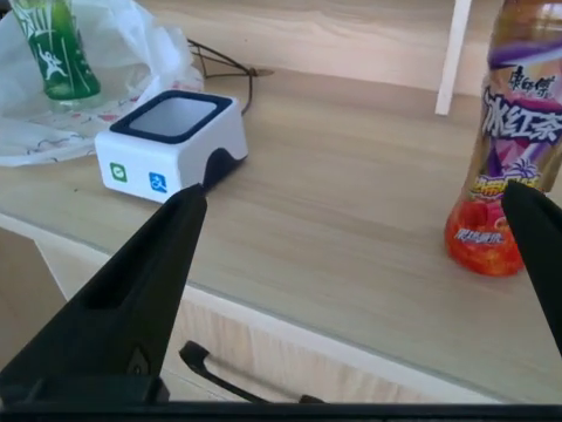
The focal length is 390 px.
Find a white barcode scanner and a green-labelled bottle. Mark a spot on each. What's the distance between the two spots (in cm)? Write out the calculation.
White barcode scanner: pixel (172, 148), depth ≈ 33.1 cm
Green-labelled bottle: pixel (54, 47), depth ≈ 51.6 cm
Difference in the image plane ≈ 29.0 cm
Depth difference = 51.6 - 33.1 = 18.5 cm
Straight-line distance = √(difference in the image plane² + depth difference²) = √(29.0² + 18.5²) = 34.4 cm
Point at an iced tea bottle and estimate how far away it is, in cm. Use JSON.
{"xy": [535, 129], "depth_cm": 21.7}
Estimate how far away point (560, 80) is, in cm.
19.7
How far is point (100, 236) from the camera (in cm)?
32.3
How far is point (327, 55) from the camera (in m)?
0.680
